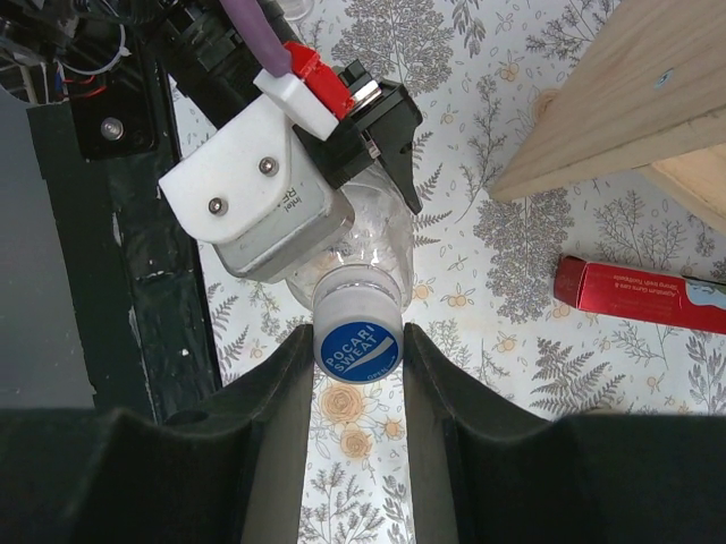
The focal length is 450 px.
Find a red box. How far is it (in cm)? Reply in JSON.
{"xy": [598, 288], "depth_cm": 35.8}
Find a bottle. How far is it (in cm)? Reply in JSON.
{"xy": [356, 286], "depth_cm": 15.0}
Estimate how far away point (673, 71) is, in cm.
18.6
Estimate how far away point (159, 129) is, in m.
0.402
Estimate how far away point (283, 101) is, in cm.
10.9
